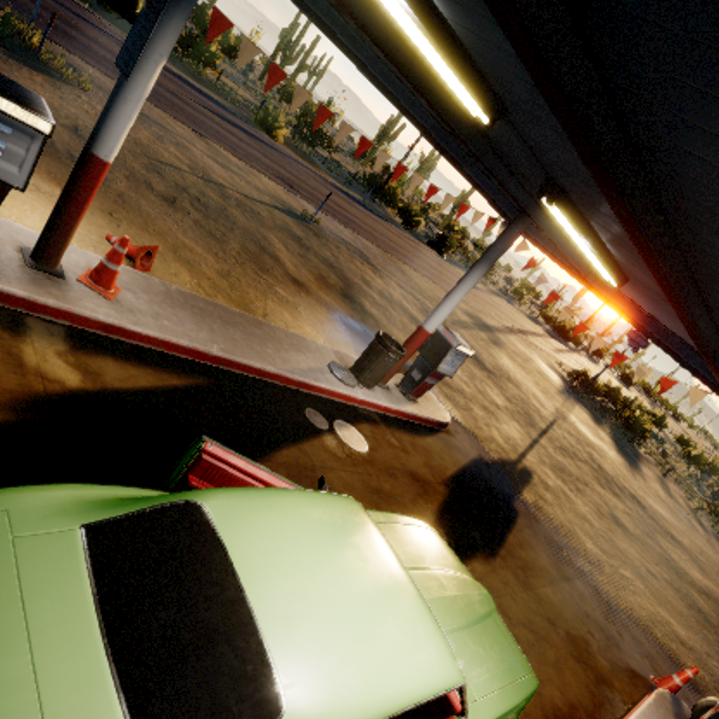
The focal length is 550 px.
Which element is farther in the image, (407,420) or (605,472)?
(605,472)

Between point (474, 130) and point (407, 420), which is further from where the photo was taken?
point (407, 420)

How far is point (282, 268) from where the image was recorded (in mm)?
12604

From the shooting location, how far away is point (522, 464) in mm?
14040

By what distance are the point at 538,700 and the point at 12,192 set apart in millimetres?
9068

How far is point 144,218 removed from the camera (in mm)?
9537

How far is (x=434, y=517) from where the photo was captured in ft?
26.8

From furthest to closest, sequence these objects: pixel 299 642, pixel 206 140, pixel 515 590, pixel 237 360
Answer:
pixel 206 140 → pixel 515 590 → pixel 237 360 → pixel 299 642

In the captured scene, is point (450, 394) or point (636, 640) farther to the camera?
point (450, 394)

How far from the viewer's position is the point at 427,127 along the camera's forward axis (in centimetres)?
1040

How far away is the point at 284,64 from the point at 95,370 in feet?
165

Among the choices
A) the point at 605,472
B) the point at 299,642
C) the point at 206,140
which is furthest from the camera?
the point at 605,472

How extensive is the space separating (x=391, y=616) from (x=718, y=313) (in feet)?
16.5

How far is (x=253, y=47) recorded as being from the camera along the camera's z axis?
26.3 feet

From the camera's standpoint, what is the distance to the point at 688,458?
47858mm

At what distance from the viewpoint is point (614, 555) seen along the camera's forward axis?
523 inches

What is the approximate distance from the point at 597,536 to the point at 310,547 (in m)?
12.6

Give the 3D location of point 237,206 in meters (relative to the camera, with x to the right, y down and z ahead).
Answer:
(-3.01, -3.65, 13.88)

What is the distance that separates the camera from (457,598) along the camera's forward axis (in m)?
4.68

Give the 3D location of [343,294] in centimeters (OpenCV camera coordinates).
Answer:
(-45, -159, 1457)

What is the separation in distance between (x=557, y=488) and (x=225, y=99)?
2356 cm

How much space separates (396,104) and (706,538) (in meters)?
23.7

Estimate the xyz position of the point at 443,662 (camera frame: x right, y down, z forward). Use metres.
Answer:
(0.50, 1.81, 3.13)
